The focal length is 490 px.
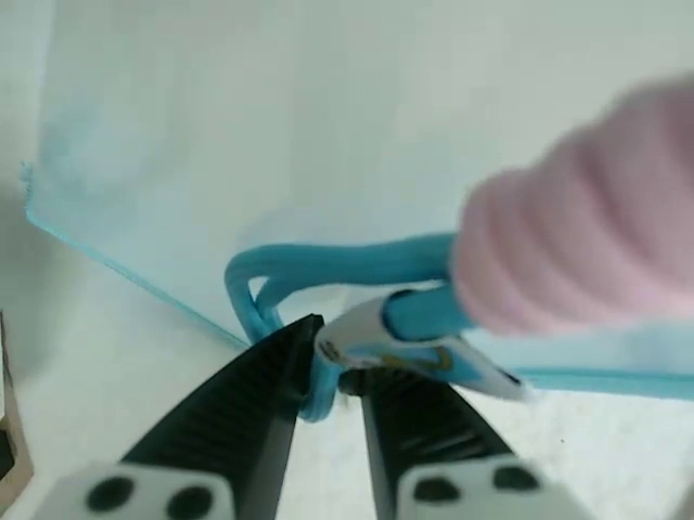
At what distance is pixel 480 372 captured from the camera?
7.1 cm

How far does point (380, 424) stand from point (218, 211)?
0.12m

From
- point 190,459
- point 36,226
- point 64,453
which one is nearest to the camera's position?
point 190,459

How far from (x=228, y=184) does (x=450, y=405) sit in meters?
0.13

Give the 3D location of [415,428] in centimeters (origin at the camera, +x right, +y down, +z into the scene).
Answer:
(0.9, 2.4, 7.1)

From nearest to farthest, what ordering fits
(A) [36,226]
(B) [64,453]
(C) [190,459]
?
(C) [190,459]
(B) [64,453]
(A) [36,226]

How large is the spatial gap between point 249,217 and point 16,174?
113 mm

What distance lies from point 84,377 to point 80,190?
83mm

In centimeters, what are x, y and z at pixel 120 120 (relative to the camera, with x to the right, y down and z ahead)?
(-9.1, -5.4, 18.8)

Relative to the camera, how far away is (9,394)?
0.591 ft

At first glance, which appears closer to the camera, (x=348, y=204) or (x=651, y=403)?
(x=348, y=204)

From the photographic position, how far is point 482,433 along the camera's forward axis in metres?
0.07

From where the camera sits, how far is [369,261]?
7.4 centimetres

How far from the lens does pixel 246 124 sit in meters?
0.19

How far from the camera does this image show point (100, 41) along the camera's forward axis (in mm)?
237

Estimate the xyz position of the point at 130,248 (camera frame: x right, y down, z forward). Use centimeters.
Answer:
(-9.4, -0.5, 20.4)

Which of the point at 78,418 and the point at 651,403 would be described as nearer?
the point at 78,418

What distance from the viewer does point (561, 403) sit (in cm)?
21.2

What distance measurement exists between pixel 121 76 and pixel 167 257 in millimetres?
81

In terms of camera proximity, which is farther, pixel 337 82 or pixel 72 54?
pixel 72 54

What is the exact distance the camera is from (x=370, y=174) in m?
0.19

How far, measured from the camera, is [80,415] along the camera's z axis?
180 mm

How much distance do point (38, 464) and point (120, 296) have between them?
0.215ft
